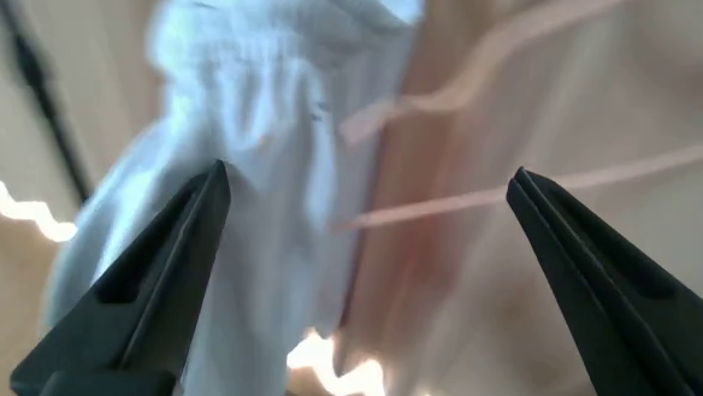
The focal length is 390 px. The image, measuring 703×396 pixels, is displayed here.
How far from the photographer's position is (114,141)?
0.69 m

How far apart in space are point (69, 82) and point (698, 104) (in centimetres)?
80.1

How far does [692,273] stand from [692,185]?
0.466ft

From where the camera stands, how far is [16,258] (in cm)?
108.3

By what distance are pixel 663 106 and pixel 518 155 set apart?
0.14m

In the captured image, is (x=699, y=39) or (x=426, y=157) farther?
(x=426, y=157)

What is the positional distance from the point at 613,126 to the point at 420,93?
204 millimetres

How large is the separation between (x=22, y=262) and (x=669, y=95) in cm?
145.2

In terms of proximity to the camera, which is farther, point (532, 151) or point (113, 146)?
point (113, 146)

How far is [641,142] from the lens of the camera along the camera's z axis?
41.5 cm

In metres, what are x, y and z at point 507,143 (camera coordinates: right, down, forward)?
(0.184, -0.064, 0.465)

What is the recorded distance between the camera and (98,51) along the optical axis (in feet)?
1.83

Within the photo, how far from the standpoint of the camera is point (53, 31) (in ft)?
1.74

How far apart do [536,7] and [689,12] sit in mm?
118

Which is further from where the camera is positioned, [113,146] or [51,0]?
[113,146]

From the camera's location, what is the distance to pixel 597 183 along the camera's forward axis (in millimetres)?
463

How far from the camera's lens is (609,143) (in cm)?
42.6

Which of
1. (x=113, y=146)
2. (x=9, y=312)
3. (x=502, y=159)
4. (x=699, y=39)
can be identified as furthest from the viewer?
(x=9, y=312)

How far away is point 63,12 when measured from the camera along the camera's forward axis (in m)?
0.51

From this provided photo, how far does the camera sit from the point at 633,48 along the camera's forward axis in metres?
0.36

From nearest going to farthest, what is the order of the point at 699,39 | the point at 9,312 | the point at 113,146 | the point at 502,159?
the point at 699,39 → the point at 502,159 → the point at 113,146 → the point at 9,312

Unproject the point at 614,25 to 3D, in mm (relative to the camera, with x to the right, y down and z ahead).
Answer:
(236, -155, 353)

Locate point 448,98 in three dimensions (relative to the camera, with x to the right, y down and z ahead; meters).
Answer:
(0.110, -0.114, 0.450)
